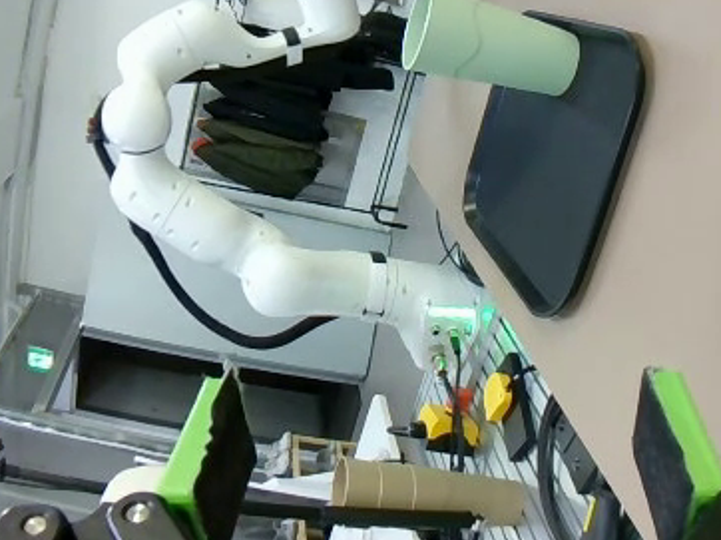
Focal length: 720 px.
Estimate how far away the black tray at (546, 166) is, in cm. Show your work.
Actual size ≈ 26.3 cm
Edge pixels: (511, 282), (590, 25)
Apparent size = √((590 - 511)² + (282 - 25)²) = 269 px
Depth = focal length × actual size / apparent size = 720 × 26.3 / 269 = 70.4 cm
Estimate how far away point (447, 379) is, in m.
1.12
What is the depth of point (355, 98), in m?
4.55
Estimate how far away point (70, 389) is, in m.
4.08
